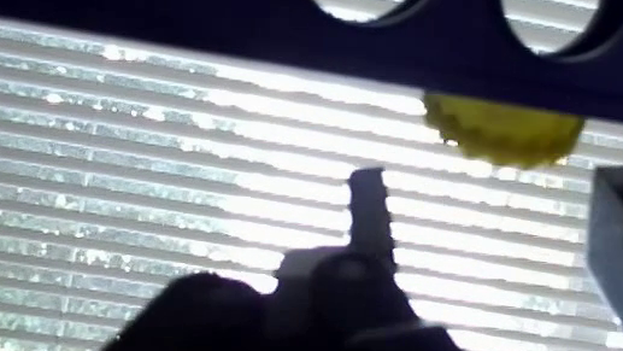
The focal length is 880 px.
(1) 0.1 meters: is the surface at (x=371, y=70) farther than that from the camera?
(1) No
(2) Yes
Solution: 2
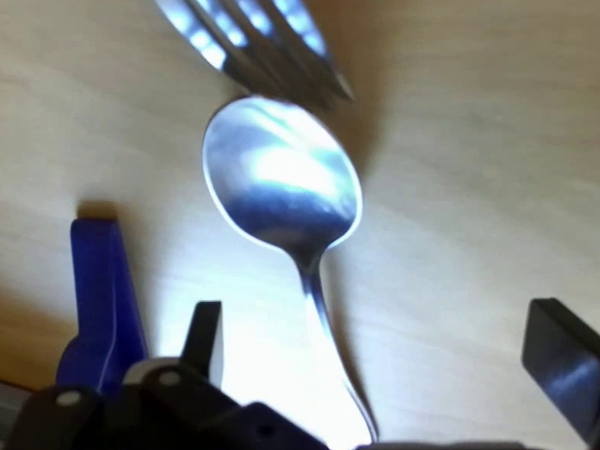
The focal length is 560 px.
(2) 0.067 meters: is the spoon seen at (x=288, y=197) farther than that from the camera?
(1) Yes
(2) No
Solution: 1
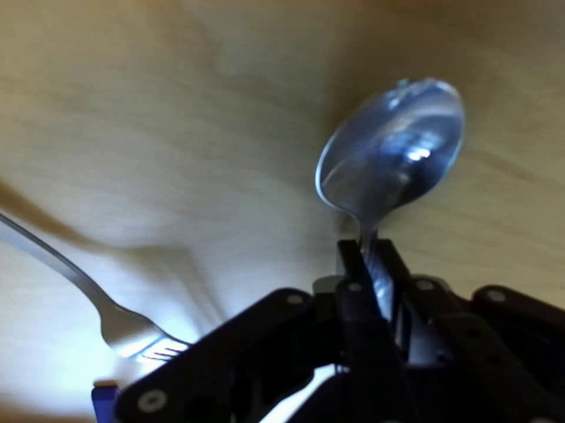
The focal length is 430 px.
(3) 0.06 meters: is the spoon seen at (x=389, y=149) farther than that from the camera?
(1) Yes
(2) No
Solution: 1
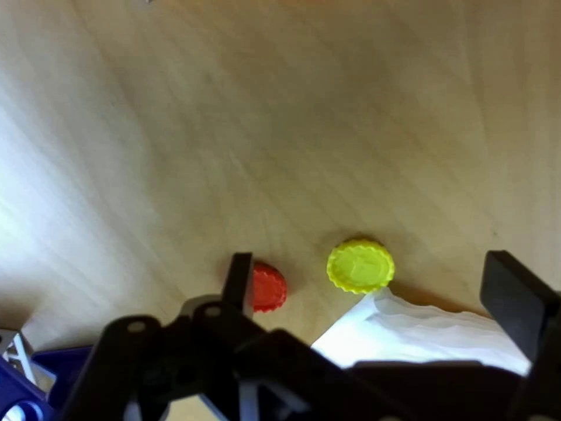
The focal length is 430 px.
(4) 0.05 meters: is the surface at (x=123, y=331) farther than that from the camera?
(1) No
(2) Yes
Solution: 2
